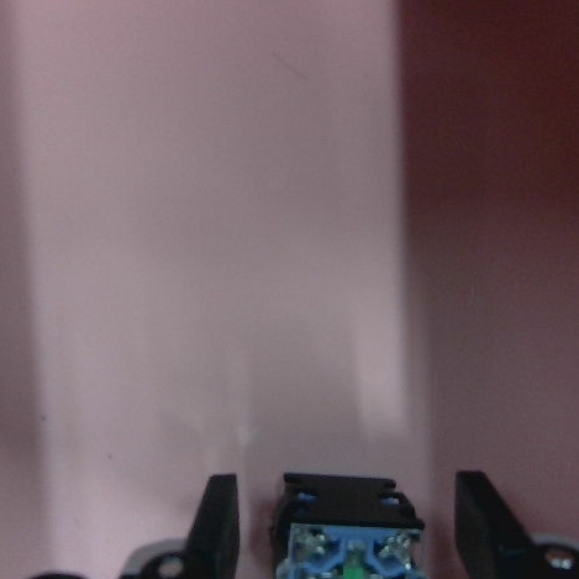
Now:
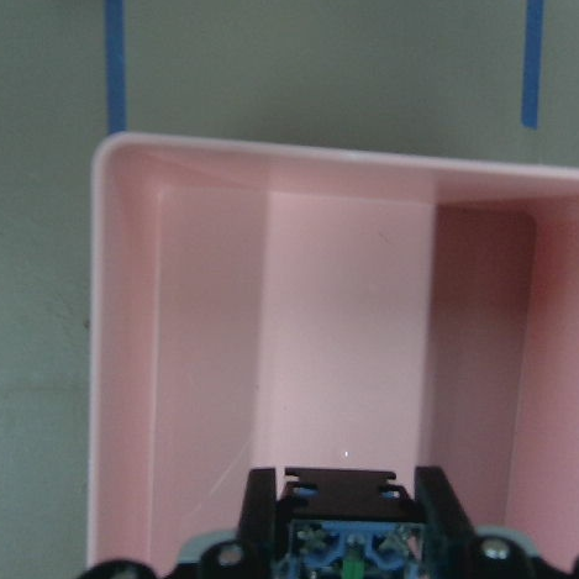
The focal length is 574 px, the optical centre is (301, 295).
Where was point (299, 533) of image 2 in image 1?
moved
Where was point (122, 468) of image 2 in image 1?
out of view
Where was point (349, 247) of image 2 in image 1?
[215, 95]
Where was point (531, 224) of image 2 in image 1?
out of view
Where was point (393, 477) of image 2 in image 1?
moved
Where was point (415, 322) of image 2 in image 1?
[376, 248]
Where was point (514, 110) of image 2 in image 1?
out of view
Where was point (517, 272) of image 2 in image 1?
out of view
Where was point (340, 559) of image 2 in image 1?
moved
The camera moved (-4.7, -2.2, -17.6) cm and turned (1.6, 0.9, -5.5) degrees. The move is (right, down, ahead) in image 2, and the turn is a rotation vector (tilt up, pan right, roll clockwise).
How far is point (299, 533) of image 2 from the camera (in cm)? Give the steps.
Same point in image 1: it moved, so can't triangulate
Depth by eye ≈ 14.5 cm
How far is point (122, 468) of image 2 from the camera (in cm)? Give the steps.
Same point in image 1: out of view, so can't triangulate
Depth by eye ≈ 27.3 cm
